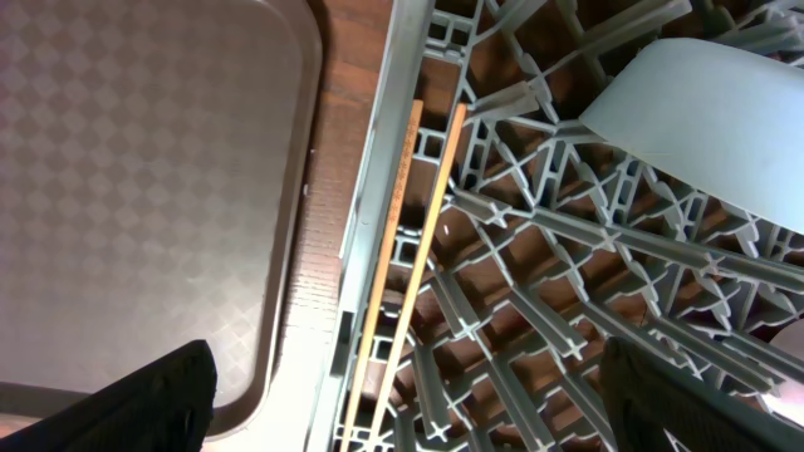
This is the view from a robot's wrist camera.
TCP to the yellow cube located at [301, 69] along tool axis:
not in view
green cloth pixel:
not found
the grey rack located at [540, 251] fingertip range:
207 millimetres
L/R offset from the fingertips to the wooden chopsticks located at [429, 239]:
right by 18 millimetres
